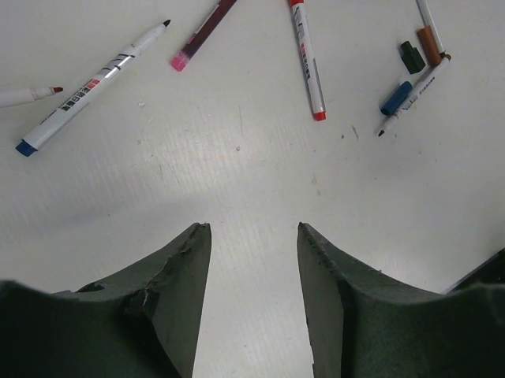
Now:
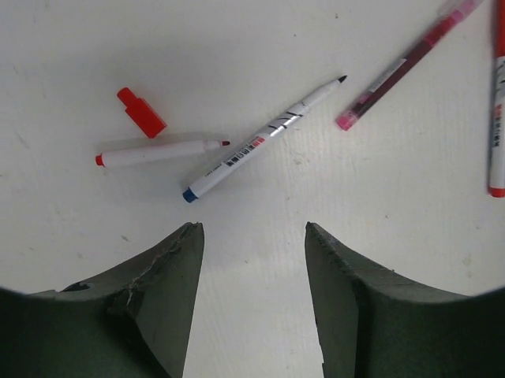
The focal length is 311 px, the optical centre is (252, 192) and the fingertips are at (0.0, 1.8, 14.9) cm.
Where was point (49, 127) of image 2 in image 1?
out of view
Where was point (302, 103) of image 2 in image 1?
[132, 45]
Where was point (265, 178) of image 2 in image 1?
[110, 122]
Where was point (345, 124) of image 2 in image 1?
[178, 65]
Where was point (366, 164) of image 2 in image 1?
[208, 102]
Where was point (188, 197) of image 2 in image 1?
[24, 150]
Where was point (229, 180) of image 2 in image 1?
[69, 127]
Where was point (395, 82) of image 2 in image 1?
[215, 25]
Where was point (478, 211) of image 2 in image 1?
[311, 135]
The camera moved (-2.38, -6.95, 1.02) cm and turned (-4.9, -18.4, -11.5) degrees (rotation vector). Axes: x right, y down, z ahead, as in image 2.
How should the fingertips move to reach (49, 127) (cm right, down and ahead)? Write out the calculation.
In image 1: out of view, so can't triangulate
Depth by eye ≈ 20.1 cm
Right of the camera ≈ -13.4 cm
Down from the camera ≈ -4.3 cm
Offset = (right, down, depth) - fingertips = (-13.4, -4.3, 20.1) - (0.0, 1.8, 14.9) = (-13.4, -6.1, 5.2) cm
Between the fingers? no
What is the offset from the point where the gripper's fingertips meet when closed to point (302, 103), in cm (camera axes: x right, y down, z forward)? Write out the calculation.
In image 1: (132, 45)
Lens distortion: small
With the camera's turn undone = (132, 45) rotated by (4.9, 18.4, 11.5) degrees = (267, 9)
Shift in y = 9 - 103 = -94 px
Pixels from centre = 9 - 192 = -183 px
Depth = (focal length · move down - pixels from centre · move ahead) / shift = (311 · (-6.95) - (-183) · 1.02) / (-94) = (-2161.45 - (-186.66)) / (-94) = -1974.79 / (-94) = 21.0 cm
Right of the camera = (x - centre x) · depth / focal length = (302 - 252) · 21.0 / 311 = 3.4 cm
Down from the camera = (y - centre y) · depth / focal length = (103 - 192) · 21.0 / 311 = -6.0 cm
Offset = (right, down, depth) - fingertips = (3.4, -6.0, 21.0) - (0.0, 1.8, 14.9) = (3.4, -7.8, 6.1) cm
Between the fingers? no
